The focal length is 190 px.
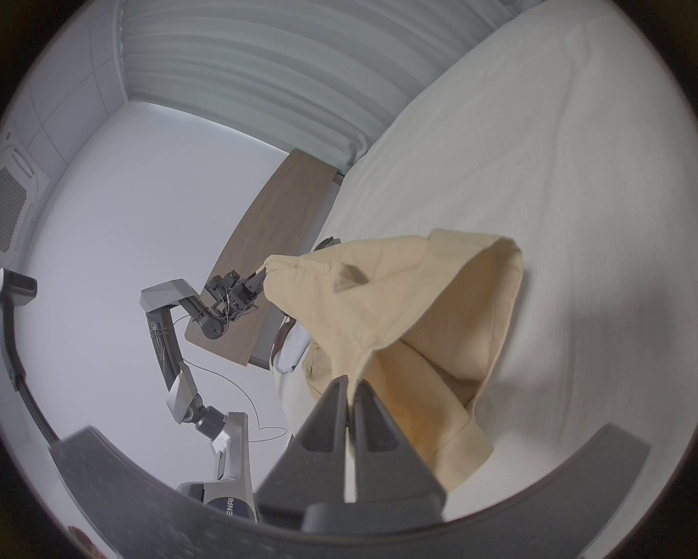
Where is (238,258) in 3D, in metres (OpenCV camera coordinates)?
(-0.638, -0.122, 0.995)

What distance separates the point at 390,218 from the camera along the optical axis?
376 millimetres

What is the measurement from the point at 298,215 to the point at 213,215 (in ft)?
1.855

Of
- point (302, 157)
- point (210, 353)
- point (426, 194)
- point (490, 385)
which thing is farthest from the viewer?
point (302, 157)

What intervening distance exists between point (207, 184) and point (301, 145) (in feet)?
2.386

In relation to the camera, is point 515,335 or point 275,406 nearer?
point 515,335

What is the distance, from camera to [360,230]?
1.719ft

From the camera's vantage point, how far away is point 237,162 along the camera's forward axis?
3.712 feet

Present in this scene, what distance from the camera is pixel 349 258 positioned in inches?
9.33

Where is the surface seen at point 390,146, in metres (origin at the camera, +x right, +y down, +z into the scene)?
(0.172, -0.541, 0.658)

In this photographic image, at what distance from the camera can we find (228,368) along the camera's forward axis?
878mm

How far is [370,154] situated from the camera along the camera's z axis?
3.112ft

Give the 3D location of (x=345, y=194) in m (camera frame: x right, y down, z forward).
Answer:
(-0.019, -0.482, 1.009)

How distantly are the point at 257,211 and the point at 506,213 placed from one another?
4.094 feet

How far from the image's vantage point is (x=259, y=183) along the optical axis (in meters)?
1.182

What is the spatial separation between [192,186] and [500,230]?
1572 millimetres

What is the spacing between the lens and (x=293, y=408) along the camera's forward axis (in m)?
0.400

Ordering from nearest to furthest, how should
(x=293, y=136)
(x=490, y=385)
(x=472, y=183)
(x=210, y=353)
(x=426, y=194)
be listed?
(x=490, y=385), (x=472, y=183), (x=426, y=194), (x=210, y=353), (x=293, y=136)

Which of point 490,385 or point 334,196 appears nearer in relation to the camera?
point 490,385

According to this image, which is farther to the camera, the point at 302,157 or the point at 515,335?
the point at 302,157

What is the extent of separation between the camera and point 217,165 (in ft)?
3.483

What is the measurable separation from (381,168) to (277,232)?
762 millimetres

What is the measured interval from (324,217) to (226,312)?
3.332 feet
